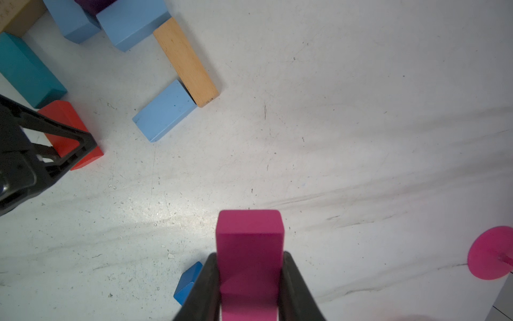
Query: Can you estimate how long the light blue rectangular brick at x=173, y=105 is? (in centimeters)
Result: 5.9
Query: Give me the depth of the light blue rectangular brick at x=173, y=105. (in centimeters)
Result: 17.9
